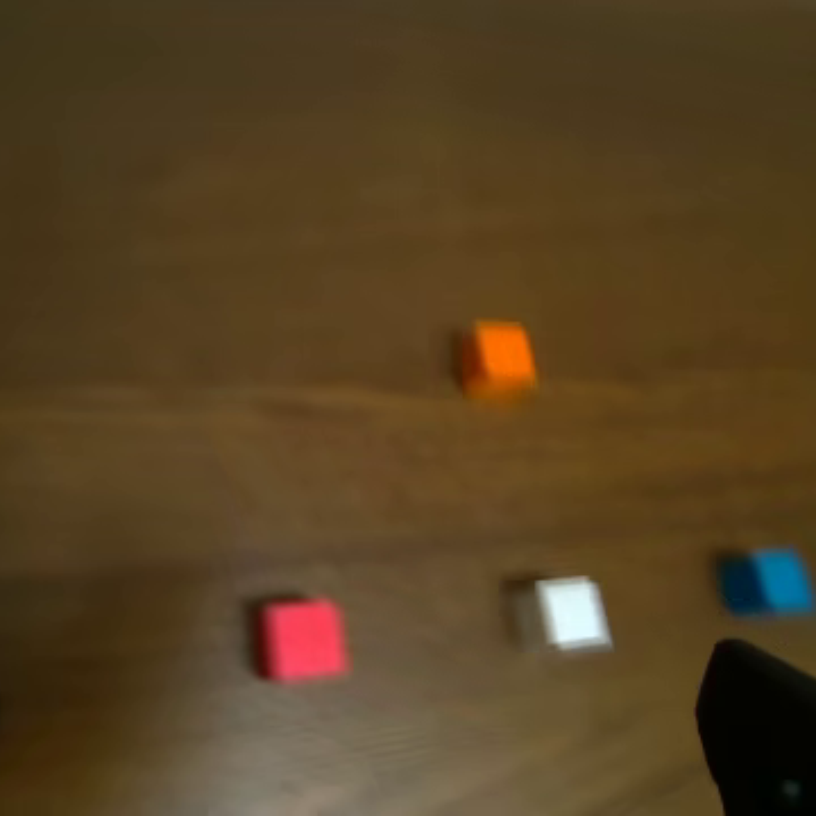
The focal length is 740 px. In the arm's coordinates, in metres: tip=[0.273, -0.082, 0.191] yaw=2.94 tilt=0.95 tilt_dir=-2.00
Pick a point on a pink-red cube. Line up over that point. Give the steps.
Pink-red cube: pixel (302, 635)
Spot straight below the gripper: (179, 727)
Error right in the image ≈ 0.039 m
Error up in the image ≈ 0.033 m
Image right, in the arm's axes = (cos(yaw), sin(yaw)) = (cos(2.94), sin(2.94)) = (-0.980, 0.200)
Image up, in the arm's axes = (-sin(yaw), cos(yaw)) = (-0.200, -0.980)
Move = error right * image right + error up * image up = 0.039 * (-0.980, 0.200) + 0.033 * (-0.200, -0.980) = (-0.045, -0.025) m
Target = tip + move = (0.273, -0.082) + (-0.045, -0.025) = (0.228, -0.107) m
Distance to move = sqrt((-0.045)^2 + (-0.025)^2) = 0.051 m
Lined up before the move (within 0.02 m)? 0.051 >= 0.02, so no
